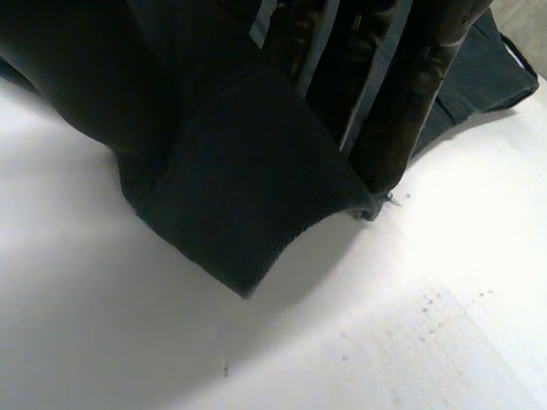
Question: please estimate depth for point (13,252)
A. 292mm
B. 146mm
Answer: B

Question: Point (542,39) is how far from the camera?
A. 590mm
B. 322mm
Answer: A

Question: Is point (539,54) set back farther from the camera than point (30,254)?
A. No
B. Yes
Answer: B

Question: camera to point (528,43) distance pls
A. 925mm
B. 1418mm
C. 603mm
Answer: C

